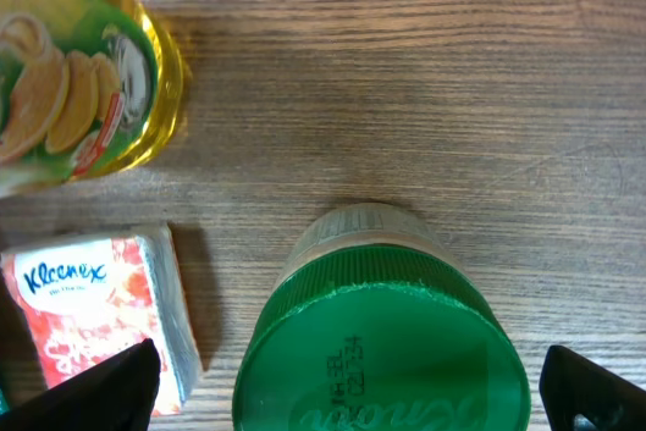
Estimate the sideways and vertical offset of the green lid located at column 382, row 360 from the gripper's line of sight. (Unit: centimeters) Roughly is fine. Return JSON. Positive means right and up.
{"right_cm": 1, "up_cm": 1}
